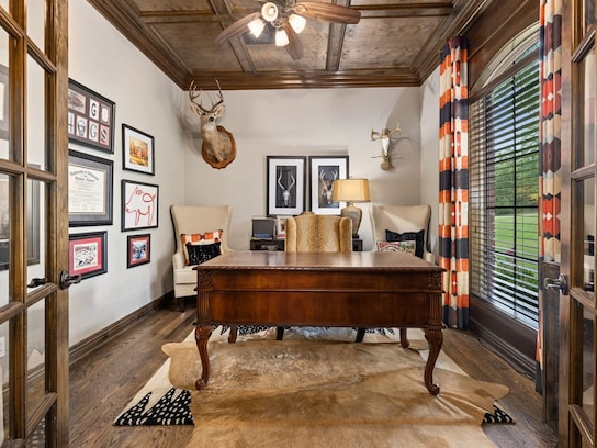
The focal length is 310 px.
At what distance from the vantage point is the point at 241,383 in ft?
6.54

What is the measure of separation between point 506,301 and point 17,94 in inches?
121

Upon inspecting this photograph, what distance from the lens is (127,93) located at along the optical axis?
3048mm

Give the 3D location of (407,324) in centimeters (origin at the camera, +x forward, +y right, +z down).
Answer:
(179, 63, 58)

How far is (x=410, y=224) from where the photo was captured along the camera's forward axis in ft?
12.3

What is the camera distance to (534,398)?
183cm

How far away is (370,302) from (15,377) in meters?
1.52

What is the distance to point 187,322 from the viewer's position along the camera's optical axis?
320 cm

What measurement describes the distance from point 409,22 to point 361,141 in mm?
1541

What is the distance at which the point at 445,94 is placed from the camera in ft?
10.3

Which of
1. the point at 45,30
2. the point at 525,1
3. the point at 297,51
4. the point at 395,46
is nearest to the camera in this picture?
the point at 45,30

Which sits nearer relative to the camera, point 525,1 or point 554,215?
point 554,215

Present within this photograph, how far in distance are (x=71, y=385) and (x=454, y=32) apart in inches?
169

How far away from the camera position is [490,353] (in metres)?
2.45

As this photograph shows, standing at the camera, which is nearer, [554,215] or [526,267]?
[554,215]

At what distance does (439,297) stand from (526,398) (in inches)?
31.9

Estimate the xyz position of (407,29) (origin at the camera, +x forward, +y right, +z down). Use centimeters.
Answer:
(318, 113, -201)

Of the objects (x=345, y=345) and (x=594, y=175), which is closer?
(x=594, y=175)

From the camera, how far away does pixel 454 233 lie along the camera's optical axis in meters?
2.97

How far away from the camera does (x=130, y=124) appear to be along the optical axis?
309 centimetres

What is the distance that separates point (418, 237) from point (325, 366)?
2037 millimetres

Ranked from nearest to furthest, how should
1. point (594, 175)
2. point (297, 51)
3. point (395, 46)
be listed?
point (594, 175) < point (297, 51) < point (395, 46)

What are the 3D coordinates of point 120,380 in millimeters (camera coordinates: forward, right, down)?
(2080, -1175, 1032)
